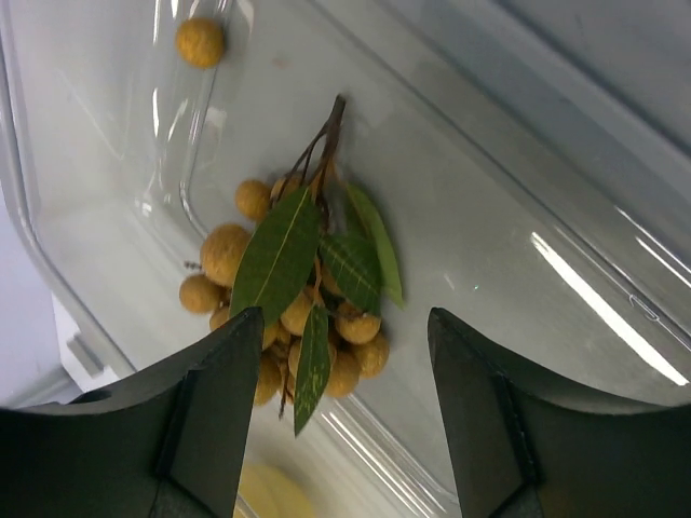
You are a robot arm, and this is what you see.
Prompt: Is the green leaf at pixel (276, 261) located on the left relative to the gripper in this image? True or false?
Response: True.

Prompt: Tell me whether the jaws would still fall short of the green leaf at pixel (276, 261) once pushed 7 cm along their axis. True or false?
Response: False.

